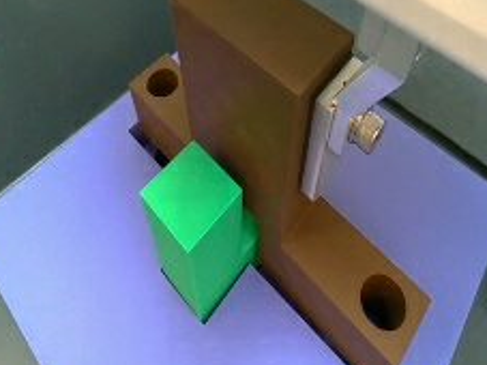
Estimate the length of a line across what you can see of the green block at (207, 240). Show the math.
True size ≈ 6.0 cm
Opposite edges: (149, 183), (239, 272)
Size in the image = √((239 − 149)² + (272 − 183)²) = 127 px
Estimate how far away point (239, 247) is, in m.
0.164
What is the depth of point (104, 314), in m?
0.167
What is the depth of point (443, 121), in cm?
28.8
